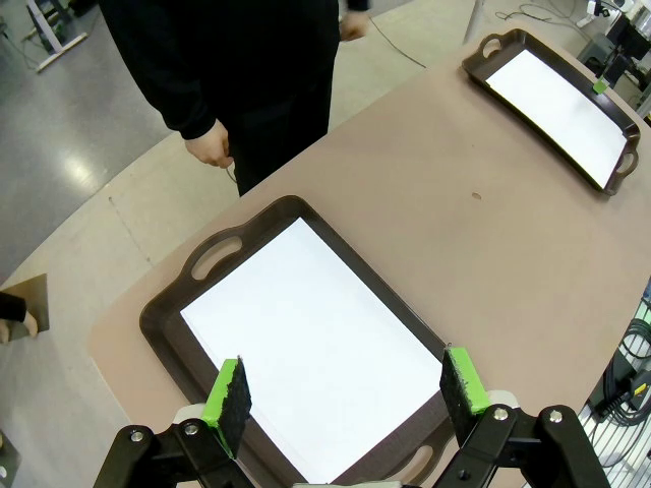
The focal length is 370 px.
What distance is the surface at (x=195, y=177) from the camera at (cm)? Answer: 161.5 centimetres
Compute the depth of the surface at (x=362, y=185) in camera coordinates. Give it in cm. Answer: 55.0 centimetres
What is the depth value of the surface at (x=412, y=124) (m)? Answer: 0.593 metres
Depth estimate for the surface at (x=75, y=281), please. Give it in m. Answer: 1.441 metres
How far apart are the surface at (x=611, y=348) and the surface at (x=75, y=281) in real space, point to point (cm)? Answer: 189.9 centimetres
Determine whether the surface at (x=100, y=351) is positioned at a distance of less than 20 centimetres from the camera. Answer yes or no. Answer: No
